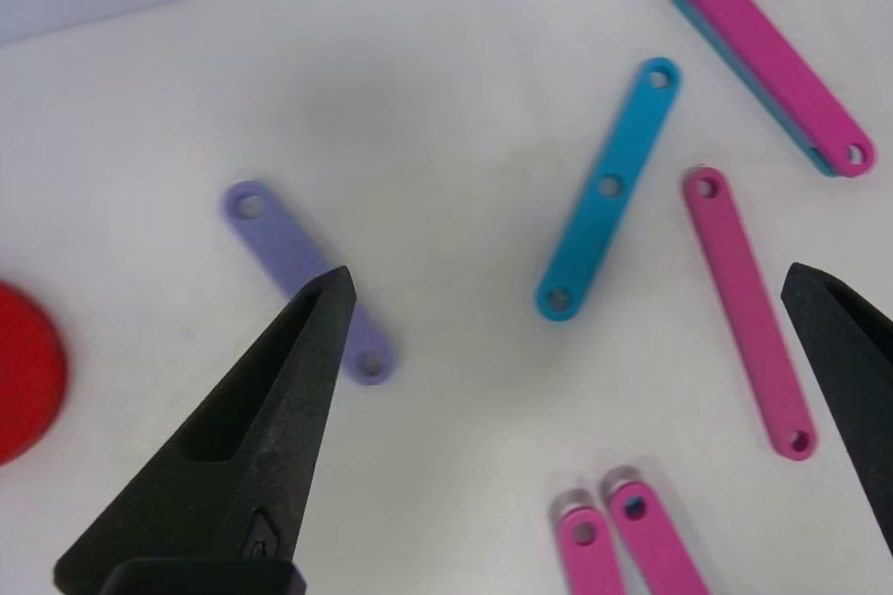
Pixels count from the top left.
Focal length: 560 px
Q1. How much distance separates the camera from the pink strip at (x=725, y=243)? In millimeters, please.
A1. It's roughly 228 mm from the lens.

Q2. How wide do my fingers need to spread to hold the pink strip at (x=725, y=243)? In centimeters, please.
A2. Around 1.9 cm across.

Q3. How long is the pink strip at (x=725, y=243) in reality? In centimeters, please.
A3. Around 12.7 cm long.

